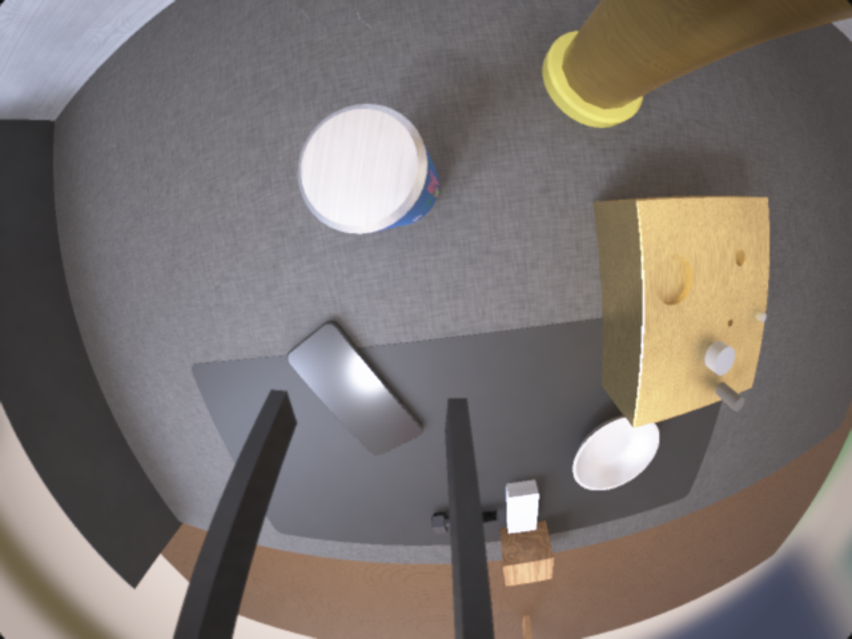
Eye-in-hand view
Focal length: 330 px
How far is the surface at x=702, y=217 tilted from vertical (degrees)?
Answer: 90 deg
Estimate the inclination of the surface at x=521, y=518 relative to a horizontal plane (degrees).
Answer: 0 deg
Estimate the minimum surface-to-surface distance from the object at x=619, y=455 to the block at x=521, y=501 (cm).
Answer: 4 cm
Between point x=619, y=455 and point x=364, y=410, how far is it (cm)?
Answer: 30 cm
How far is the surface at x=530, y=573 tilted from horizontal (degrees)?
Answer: 0 deg
